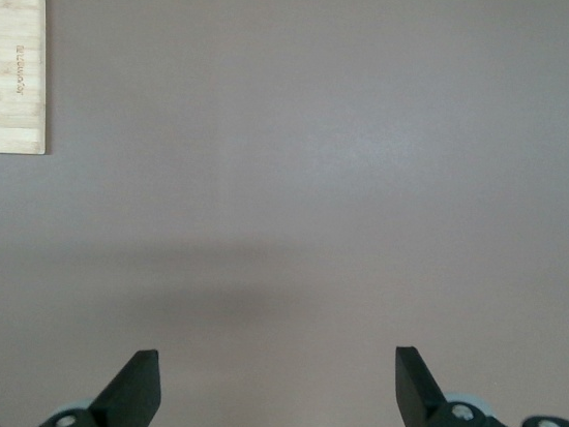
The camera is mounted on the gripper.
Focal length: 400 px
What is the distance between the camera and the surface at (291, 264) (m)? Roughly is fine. Roughly 0.61 m.
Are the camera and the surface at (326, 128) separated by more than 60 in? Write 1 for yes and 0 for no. 0
